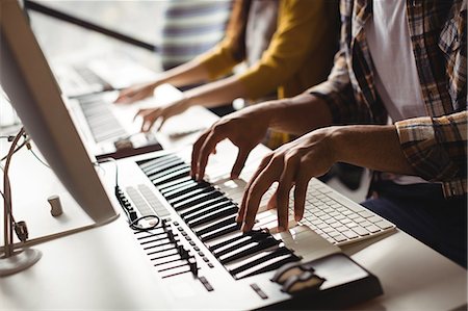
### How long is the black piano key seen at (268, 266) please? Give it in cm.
9.2 centimeters

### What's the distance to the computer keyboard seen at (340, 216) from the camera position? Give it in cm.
134.0 centimeters

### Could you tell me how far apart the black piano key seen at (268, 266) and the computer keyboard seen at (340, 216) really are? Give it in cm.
19.9 centimeters

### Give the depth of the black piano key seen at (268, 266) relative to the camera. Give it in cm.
119.4 centimeters

